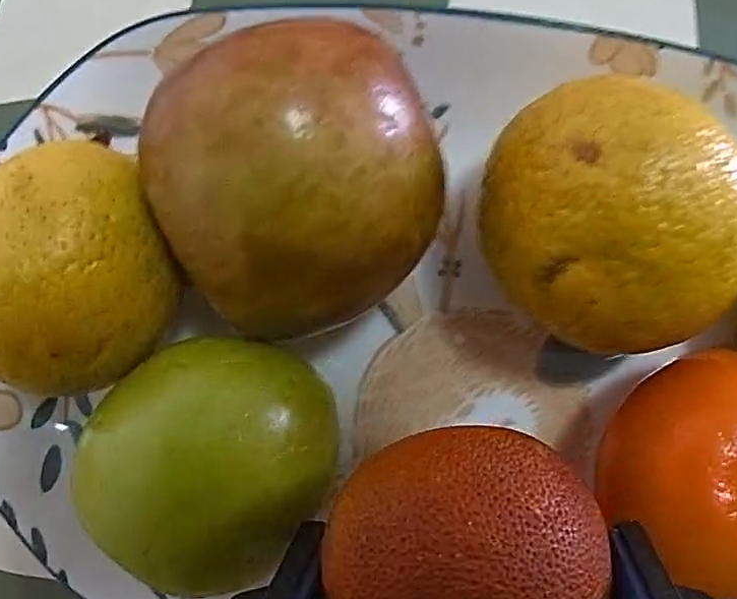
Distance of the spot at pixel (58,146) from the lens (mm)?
119 mm
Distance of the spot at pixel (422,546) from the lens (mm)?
88 mm
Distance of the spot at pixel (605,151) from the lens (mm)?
105 mm
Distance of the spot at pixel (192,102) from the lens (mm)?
106 mm
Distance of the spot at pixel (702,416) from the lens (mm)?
114 mm
